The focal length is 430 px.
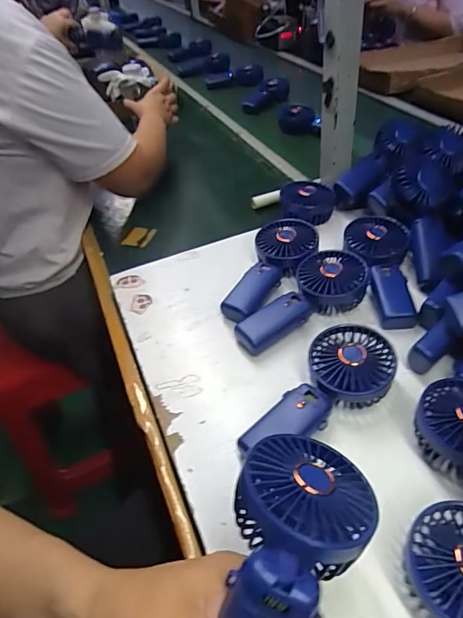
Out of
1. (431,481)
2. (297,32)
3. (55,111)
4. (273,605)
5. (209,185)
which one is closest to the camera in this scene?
(273,605)

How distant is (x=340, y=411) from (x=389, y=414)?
0.047 metres

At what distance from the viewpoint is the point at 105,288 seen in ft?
2.116

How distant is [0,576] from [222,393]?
0.235 metres

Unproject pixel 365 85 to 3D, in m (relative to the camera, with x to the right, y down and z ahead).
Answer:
(0.400, -0.663, 1.247)

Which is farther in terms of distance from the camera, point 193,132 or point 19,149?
point 193,132

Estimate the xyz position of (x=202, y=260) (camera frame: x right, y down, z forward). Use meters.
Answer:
(-0.041, -0.071, 0.634)

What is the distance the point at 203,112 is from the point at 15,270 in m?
0.699

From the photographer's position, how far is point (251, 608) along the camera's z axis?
0.683 ft

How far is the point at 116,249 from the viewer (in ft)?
2.694

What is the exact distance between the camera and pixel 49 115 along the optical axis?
0.636 meters

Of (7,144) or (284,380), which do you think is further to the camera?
(7,144)

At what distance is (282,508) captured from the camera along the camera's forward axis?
234 mm

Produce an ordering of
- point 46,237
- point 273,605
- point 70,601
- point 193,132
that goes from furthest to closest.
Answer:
1. point 193,132
2. point 46,237
3. point 70,601
4. point 273,605

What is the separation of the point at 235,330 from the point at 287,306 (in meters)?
0.067

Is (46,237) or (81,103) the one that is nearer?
(81,103)

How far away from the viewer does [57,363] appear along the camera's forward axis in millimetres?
927

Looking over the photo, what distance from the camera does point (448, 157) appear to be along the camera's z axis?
601 millimetres

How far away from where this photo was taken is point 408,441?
0.392 meters

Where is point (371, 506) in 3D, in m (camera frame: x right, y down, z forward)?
(0.086, 0.120, 0.253)

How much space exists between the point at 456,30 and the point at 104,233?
1.797 meters

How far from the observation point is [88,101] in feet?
2.197

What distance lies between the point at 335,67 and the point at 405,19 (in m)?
1.567
